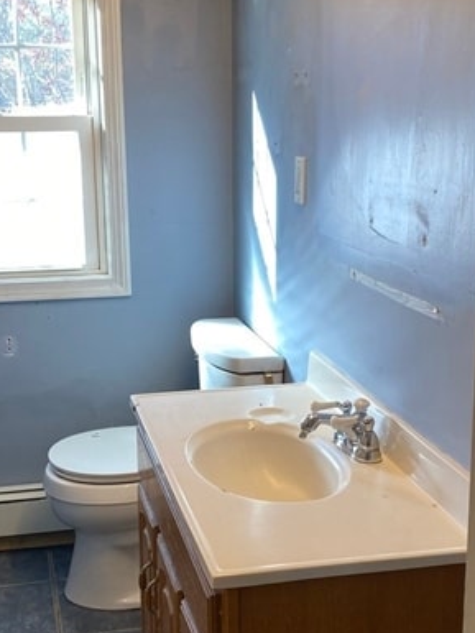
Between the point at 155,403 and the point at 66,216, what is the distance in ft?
3.83

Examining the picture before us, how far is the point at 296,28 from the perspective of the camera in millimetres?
2446

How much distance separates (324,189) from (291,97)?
1.17ft

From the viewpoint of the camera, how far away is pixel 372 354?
6.68 ft

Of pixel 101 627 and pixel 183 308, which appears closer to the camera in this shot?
pixel 101 627

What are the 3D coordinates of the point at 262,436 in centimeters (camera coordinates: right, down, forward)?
(5, 26, 210)

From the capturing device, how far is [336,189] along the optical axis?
2205mm

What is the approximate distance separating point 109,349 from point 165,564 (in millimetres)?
1356

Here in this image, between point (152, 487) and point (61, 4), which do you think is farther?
point (61, 4)

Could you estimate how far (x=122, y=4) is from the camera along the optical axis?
3.01m

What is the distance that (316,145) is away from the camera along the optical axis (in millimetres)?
2330

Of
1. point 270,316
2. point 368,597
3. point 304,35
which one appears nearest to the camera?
point 368,597

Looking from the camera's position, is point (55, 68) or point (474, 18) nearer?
point (474, 18)

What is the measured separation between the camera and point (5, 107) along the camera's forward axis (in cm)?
308

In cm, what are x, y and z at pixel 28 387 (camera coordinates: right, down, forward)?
(-71, 24, 321)

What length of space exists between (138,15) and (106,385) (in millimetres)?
1209

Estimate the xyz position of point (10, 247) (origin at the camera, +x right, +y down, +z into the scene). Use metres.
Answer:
(-0.75, -0.23, 3.17)

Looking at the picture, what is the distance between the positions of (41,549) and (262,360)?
1.17 metres

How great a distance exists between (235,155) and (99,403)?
0.96 meters

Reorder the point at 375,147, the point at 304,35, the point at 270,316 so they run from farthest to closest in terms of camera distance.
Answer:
the point at 270,316 > the point at 304,35 > the point at 375,147

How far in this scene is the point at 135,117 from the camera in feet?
10.2

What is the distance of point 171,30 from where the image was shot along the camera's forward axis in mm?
3074

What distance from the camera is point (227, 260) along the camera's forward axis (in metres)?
3.26
